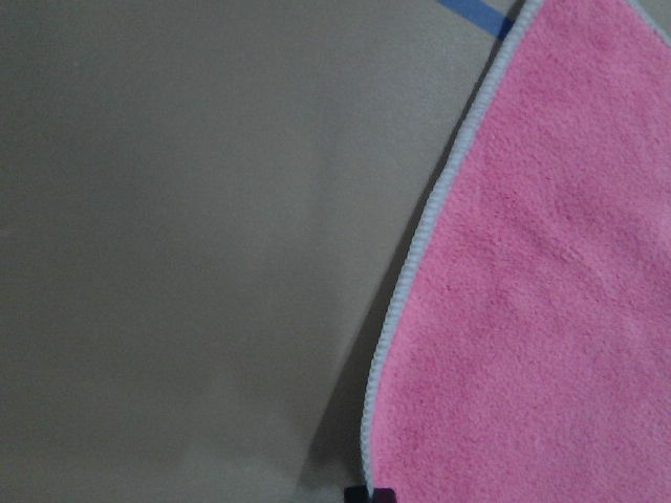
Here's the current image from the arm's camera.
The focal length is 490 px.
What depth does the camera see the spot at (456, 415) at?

7.3 inches.

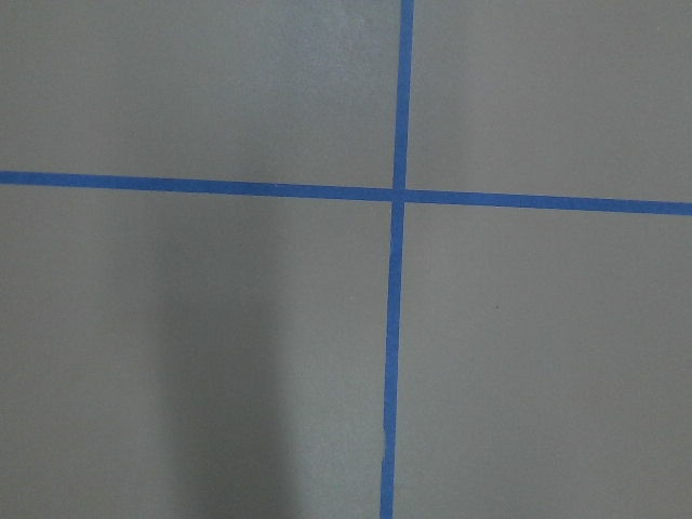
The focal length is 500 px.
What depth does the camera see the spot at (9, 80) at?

15.1 inches.

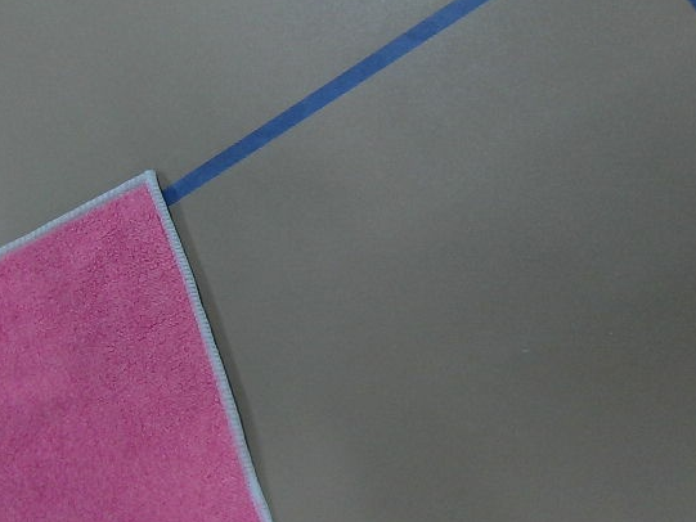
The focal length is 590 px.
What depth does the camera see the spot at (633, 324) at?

10.7 inches.

